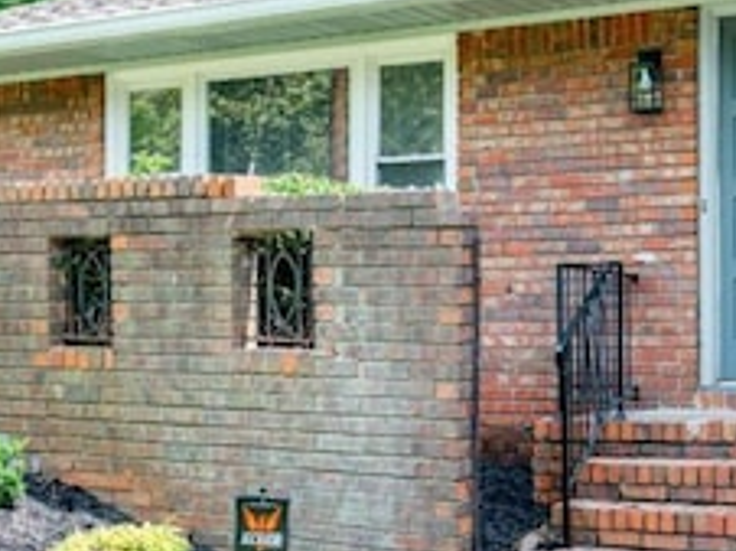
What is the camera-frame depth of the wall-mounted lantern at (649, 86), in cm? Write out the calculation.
Edge pixels: (647, 48), (647, 115)
Real size across the line of sight ≈ 35.8 cm
Apparent size = 115 - 48 = 67 px
Focal length ≈ 1420 px
Distance from the camera = focal length · real size / apparent size = 1420 · 35.8 / 67 = 758.7 cm
